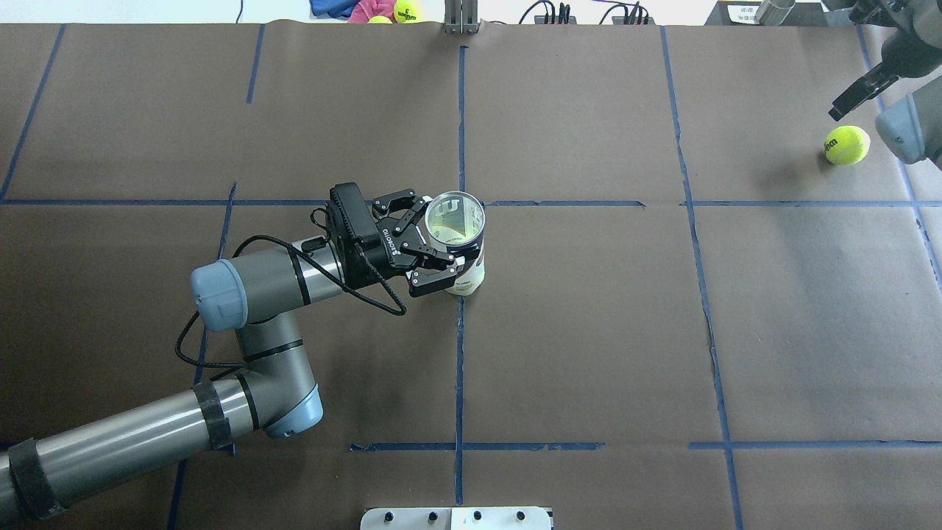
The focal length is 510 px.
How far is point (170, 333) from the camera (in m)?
0.815
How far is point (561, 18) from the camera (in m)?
1.104
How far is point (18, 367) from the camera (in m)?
0.788
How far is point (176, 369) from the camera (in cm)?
79.2
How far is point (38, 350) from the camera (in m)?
0.792
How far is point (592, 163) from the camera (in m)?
0.929
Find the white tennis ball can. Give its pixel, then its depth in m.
(456, 221), 0.740 m
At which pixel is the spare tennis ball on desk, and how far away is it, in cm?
(405, 11), 112.1 cm
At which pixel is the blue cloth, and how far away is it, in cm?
(340, 9), 117.2 cm
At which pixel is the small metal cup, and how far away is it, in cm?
(768, 12), 107.5 cm
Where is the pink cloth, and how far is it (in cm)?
(364, 10), 116.0 cm
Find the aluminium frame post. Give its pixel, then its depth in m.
(461, 16), 0.990 m
